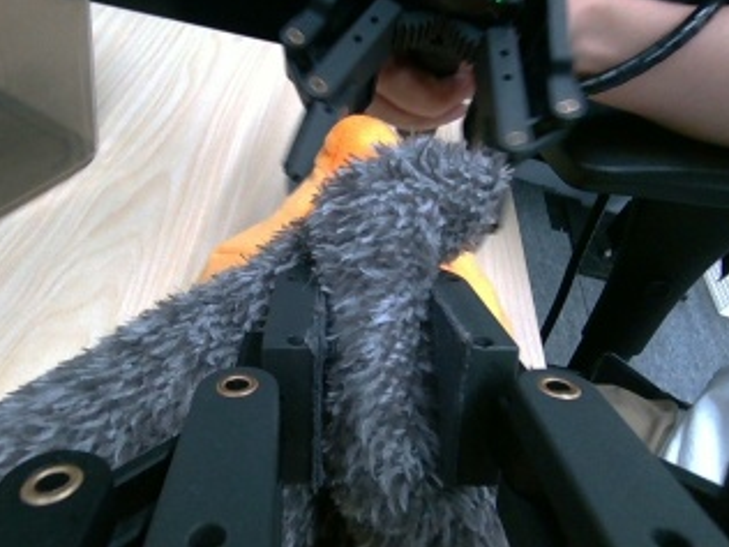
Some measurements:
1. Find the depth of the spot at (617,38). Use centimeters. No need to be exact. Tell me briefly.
Seen from the camera, the spot at (617,38) lies at a depth of 29 centimeters.
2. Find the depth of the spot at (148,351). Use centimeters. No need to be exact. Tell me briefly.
Seen from the camera, the spot at (148,351) lies at a depth of 9 centimeters.
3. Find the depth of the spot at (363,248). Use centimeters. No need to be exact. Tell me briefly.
Seen from the camera, the spot at (363,248) lies at a depth of 10 centimeters.
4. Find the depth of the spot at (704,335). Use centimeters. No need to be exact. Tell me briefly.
Seen from the camera, the spot at (704,335) lies at a depth of 128 centimeters.
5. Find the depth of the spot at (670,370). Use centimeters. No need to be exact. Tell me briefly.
Seen from the camera, the spot at (670,370) lies at a depth of 118 centimeters.
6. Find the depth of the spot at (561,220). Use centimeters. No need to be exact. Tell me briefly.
Seen from the camera, the spot at (561,220) lies at a depth of 149 centimeters.
